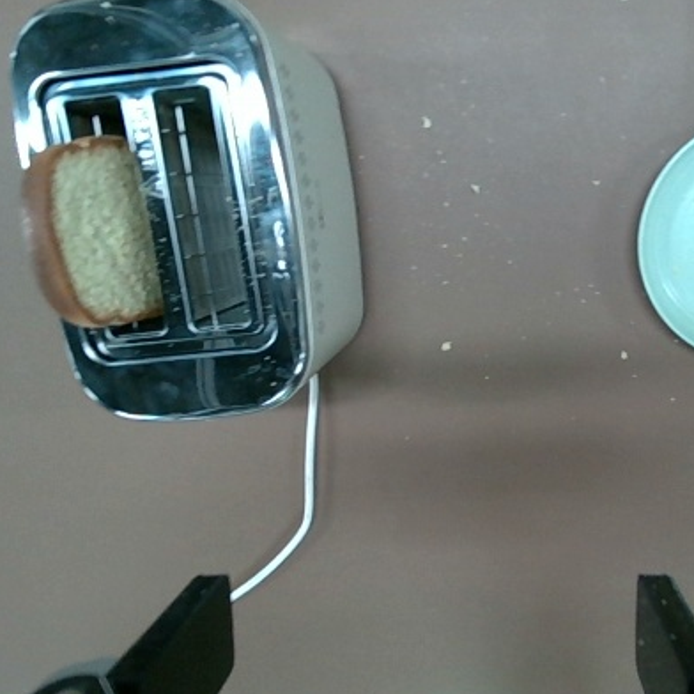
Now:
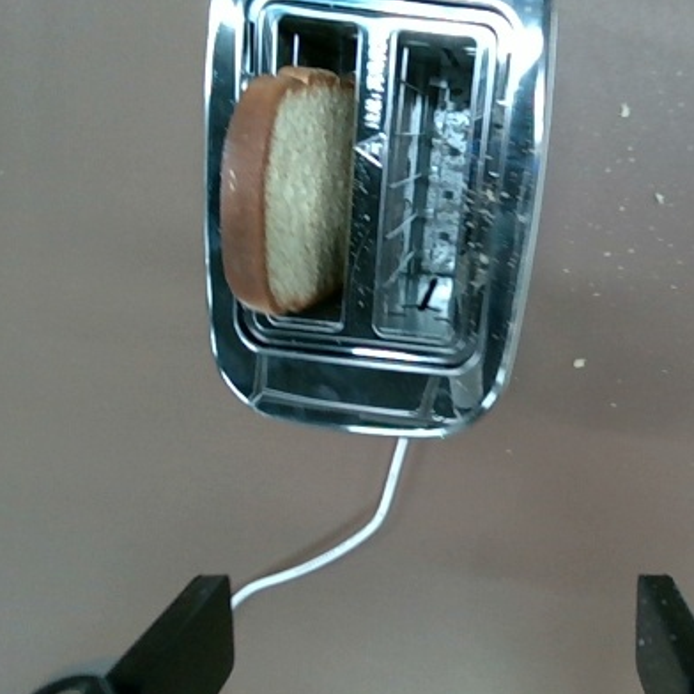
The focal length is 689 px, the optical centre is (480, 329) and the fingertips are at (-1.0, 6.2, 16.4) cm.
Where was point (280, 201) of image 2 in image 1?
[78, 237]
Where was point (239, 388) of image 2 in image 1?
[101, 398]
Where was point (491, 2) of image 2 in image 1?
[211, 56]
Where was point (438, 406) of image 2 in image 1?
[257, 381]
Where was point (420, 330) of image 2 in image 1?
[228, 322]
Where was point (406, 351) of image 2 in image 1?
[219, 340]
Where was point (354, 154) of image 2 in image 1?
[143, 194]
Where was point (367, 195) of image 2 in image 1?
[159, 222]
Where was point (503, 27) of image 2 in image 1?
[228, 72]
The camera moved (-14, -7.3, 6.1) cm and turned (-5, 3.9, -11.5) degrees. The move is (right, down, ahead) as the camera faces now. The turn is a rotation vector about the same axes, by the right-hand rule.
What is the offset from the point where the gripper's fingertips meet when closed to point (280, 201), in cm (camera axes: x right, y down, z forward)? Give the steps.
In image 1: (78, 237)
Lens distortion: small
With the camera's turn undone = (78, 237) rotated by (5, -3.9, 11.5) degrees = (38, 81)
Shift in x = 38 − 280 = -242 px
Pixels from centre = 38 − 480 = -442 px
Depth = (focal length × move right − pixels from centre × move ahead) ÷ shift = (689 × (-14) − (-442) × 6.1) ÷ (-242) = (-9646 − (-2696.2)) ÷ (-242) = -6949.8 ÷ (-242) = 28.7 cm
Right of the camera = (x − centre x) × depth ÷ focal length = (280 − 480) × 28.7 ÷ 689 = -8.3 cm
Down from the camera = (y − centre y) × depth ÷ focal length = (201 − 329) × 28.7 ÷ 689 = -5.3 cm
Offset = (right, down, depth) − fingertips = (-8.3, -5.3, 28.7) − (-1.0, 6.2, 16.4) = (-7.3, -11.5, 12.3) cm
Is that point where the fingertips would close? no
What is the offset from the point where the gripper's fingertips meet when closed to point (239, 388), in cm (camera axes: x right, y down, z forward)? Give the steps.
In image 1: (101, 398)
Lens distortion: small
With the camera's turn undone = (101, 398) rotated by (5, -3.9, 11.5) degrees = (37, 255)
Shift in x = 37 − 239 = -202 px
Pixels from centre = 37 − 480 = -443 px
Depth = (focal length × move right − pixels from centre × move ahead) ÷ shift = (689 × (-14) − (-443) × 6.1) ÷ (-202) = (-9646 − (-2702.3)) ÷ (-202) = -6943.7 ÷ (-202) = 34.4 cm
Right of the camera = (x − centre x) × depth ÷ focal length = (239 − 480) × 34.4 ÷ 689 = -12.0 cm
Down from the camera = (y − centre y) × depth ÷ focal length = (388 − 329) × 34.4 ÷ 689 = 2.9 cm
Offset = (right, down, depth) − fingertips = (-12.0, 2.9, 34.4) − (-1.0, 6.2, 16.4) = (-11.0, -3.3, 18.0) cm
Is that point where the fingertips would close? no
